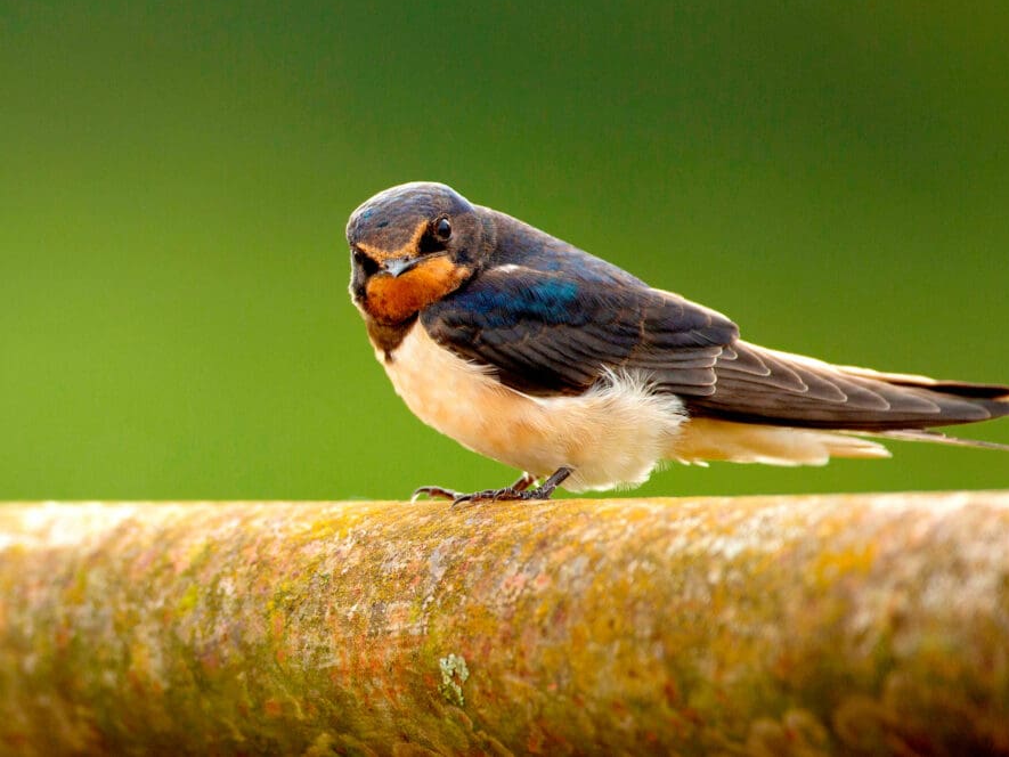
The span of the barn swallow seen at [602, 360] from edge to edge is 1.8 in.
